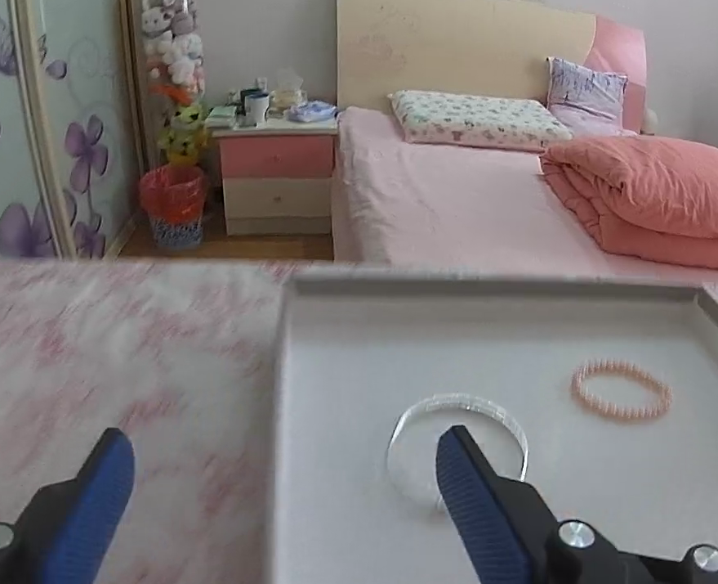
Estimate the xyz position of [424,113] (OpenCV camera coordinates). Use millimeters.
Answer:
(247, -638, 1722)

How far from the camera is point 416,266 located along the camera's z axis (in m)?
1.01

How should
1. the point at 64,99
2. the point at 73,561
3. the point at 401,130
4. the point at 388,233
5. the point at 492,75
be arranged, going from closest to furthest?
1. the point at 73,561
2. the point at 388,233
3. the point at 64,99
4. the point at 401,130
5. the point at 492,75

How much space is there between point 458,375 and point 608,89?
2.19 metres

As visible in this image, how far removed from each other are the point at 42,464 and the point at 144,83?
2124 mm

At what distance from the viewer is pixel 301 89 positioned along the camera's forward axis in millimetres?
2040

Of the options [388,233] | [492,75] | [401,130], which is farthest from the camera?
[492,75]

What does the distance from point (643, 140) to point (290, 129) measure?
1223 mm

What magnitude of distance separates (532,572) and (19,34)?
1.55m

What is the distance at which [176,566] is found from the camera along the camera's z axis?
0.17 meters

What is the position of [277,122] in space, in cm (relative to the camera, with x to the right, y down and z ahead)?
(-29.8, -64.8, 182.2)

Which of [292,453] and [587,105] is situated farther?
[587,105]

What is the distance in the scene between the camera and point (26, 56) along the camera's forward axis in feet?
3.49

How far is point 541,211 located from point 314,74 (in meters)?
1.22

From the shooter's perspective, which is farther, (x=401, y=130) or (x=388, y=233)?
(x=401, y=130)

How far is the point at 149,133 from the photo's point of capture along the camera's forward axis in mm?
1999

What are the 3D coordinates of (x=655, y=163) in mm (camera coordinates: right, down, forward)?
(764, -325, 1087)

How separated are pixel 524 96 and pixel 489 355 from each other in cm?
207.1

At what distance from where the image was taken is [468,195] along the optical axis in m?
1.36

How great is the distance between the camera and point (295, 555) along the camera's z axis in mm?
184

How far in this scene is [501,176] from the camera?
149.7cm

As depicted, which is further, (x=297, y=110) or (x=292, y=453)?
(x=297, y=110)

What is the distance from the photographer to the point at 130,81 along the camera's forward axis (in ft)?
6.10
